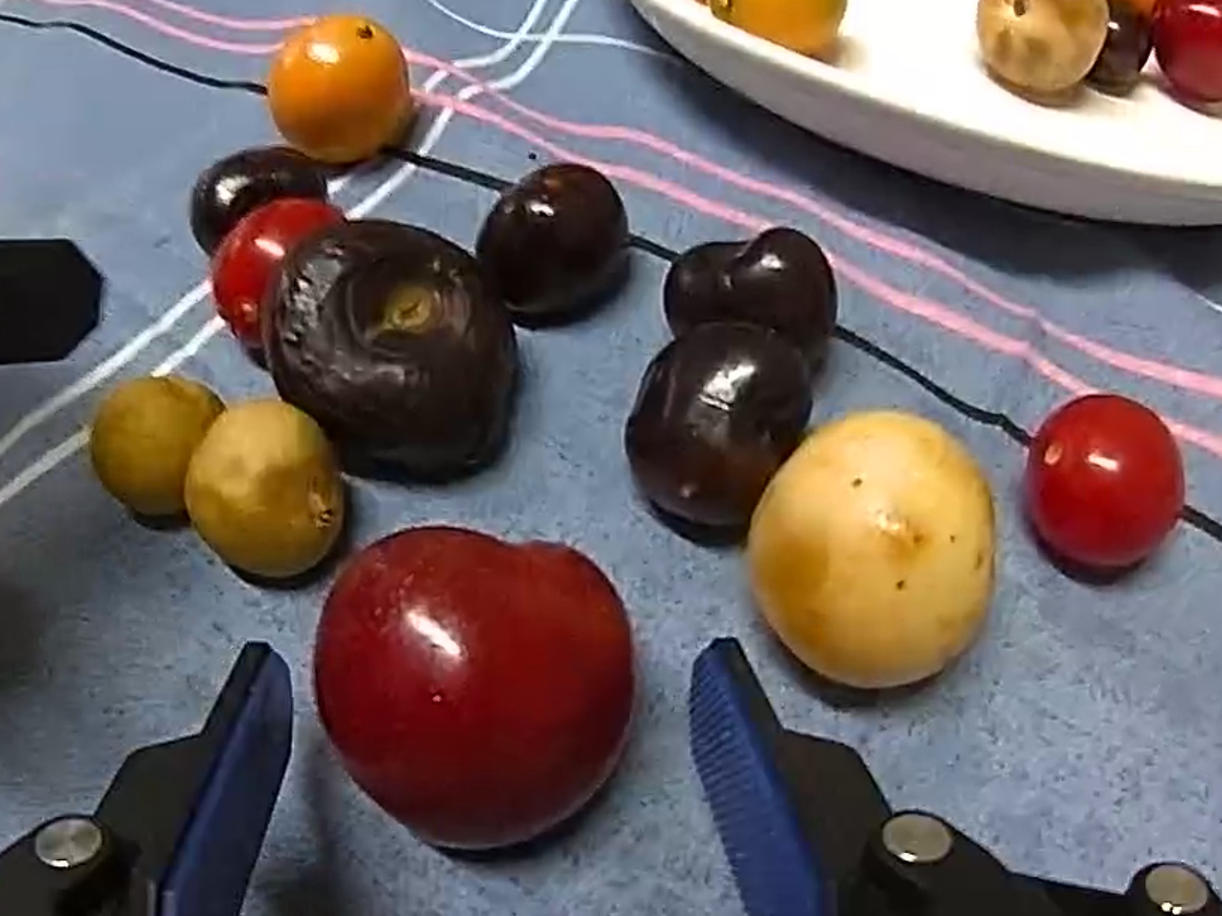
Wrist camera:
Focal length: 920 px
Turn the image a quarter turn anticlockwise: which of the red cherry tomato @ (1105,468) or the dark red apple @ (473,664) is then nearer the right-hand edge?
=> the dark red apple
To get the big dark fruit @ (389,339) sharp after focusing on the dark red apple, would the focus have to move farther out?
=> yes
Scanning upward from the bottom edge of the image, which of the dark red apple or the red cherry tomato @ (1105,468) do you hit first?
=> the dark red apple
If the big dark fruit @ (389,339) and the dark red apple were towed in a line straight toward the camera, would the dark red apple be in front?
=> yes
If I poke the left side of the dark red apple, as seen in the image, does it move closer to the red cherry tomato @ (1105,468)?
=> yes
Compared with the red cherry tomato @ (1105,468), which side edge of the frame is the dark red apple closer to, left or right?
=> left
